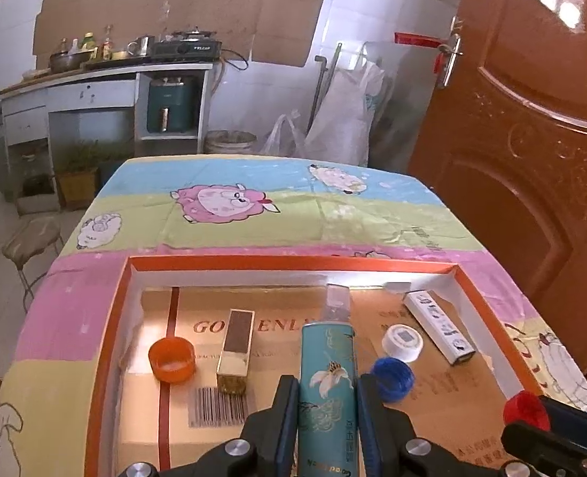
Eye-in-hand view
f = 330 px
Out of the point at (477, 281) and the point at (284, 86), which one is the farther away?
The point at (284, 86).
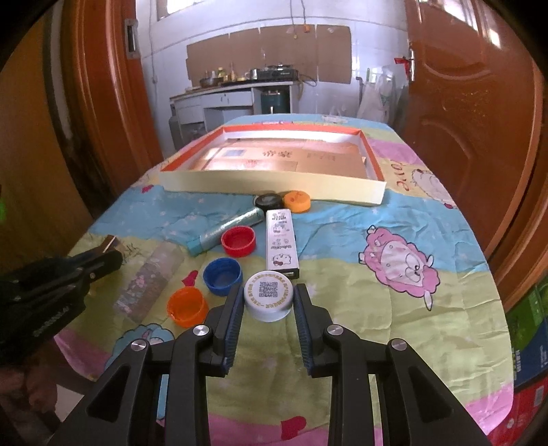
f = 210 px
Out of the point at (308, 166) and the point at (359, 273), which one is the farther away?
The point at (308, 166).
